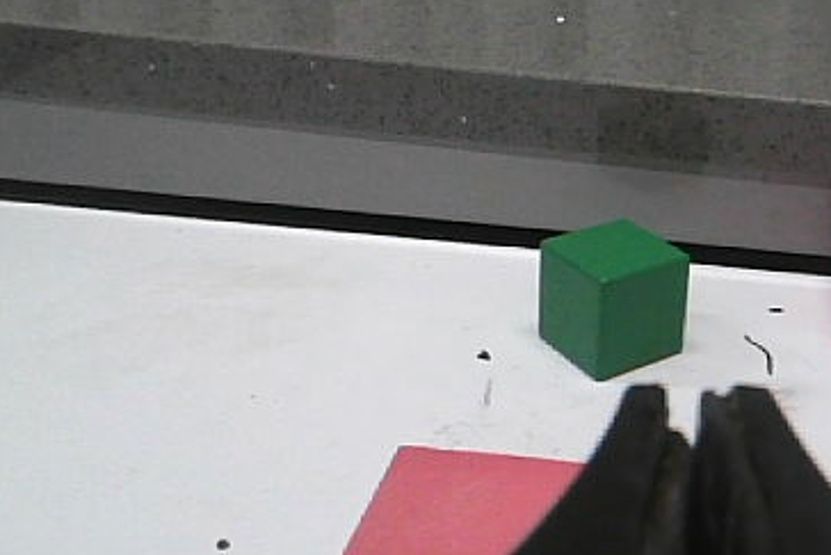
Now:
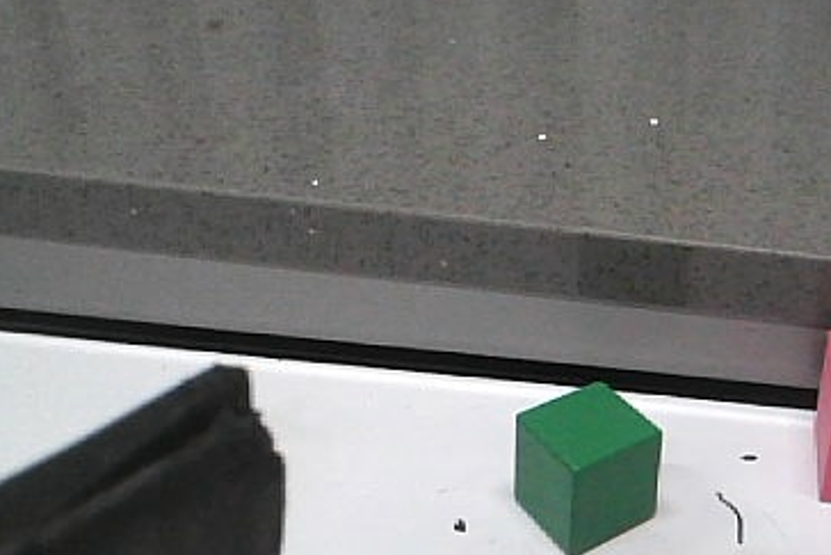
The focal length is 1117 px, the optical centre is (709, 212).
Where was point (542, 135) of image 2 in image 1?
[560, 18]
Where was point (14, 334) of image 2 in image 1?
[25, 203]
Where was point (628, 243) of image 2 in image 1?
[651, 94]
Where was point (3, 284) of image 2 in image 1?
[15, 152]
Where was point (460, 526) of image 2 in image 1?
[483, 355]
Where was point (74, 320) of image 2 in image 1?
[86, 192]
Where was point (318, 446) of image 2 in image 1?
[334, 292]
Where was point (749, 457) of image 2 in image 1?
[776, 310]
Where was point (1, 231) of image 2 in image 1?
[15, 93]
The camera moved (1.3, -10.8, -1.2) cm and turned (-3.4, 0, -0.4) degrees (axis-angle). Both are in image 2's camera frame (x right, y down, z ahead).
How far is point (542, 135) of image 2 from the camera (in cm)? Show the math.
Match in image 1: (560, 18)
Lens distortion: small
With the camera's turn undone = (560, 18) rotated by (3.4, 0, 0.4) degrees = (560, -52)
Disparity in y = -52 - 135 = -187 px
Pixels from centre = -52 - 212 = -264 px
Depth = (focal length · move down - pixels from centre · move ahead) / disparity = (1117 · (-10.8) - (-264) · (-1.2)) / (-187) = (-12063.6 - 316.8) / (-187) = -12380.4 / (-187) = 66.2 cm
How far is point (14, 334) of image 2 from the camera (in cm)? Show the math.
Match in image 1: (25, 203)
Lens distortion: small
With the camera's turn undone = (25, 203) rotated by (3.4, 0, 0.4) degrees = (24, 132)
Disparity in y = 132 - 334 = -202 px
Pixels from centre = 132 - 212 = -80 px
Depth = (focal length · move down - pixels from centre · move ahead) / disparity = (1117 · (-10.8) - (-80) · (-1.2)) / (-202) = (-12063.6 - 96) / (-202) = -12159.6 / (-202) = 60.2 cm
